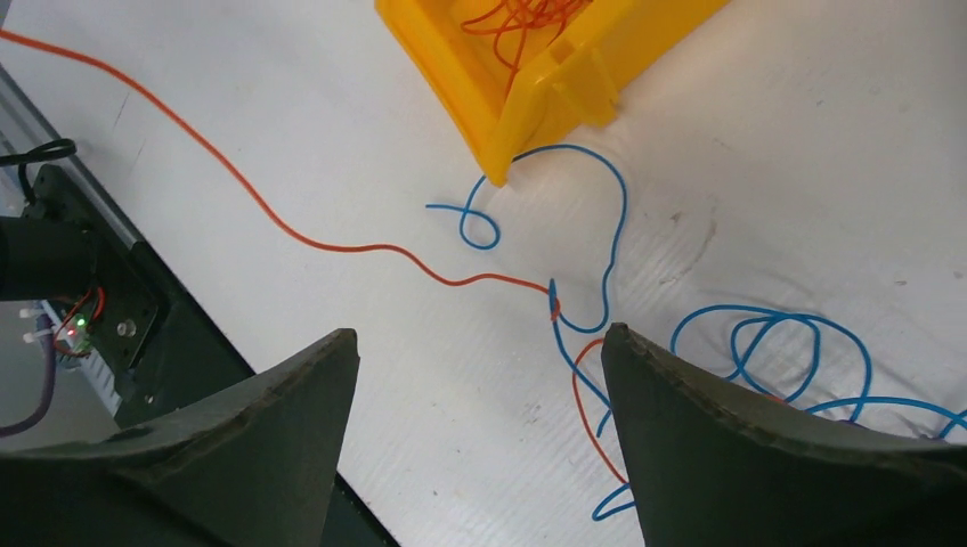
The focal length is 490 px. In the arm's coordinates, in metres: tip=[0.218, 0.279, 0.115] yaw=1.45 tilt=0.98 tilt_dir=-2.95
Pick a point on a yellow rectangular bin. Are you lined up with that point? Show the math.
Yellow rectangular bin: pixel (528, 74)
Going straight down, the gripper lands at: (568, 319)
Offset right in the picture ≈ 0.010 m (measured in the arm's xy plane; from this camera angle, the point appears left of the landing spot)
Offset up in the picture ≈ 0.087 m
Picture right, in the arm's axes = (cos(yaw), sin(yaw)) = (cos(1.45), sin(1.45)) = (0.121, 0.993)
Picture up, in the arm's axes = (-sin(yaw), cos(yaw)) = (-0.993, 0.121)
Move = offset right · picture right + offset up · picture up = 0.010 · (0.121, 0.993) + 0.087 · (-0.993, 0.121) = (-0.085, 0.020) m
New position = tip + move = (0.218, 0.279) + (-0.085, 0.020) = (0.133, 0.299) m
Length of the move = √((-0.085)² + 0.020²) = 0.087 m
Lined up (within 0.02 m)? 0.087 ≥ 0.02, so no
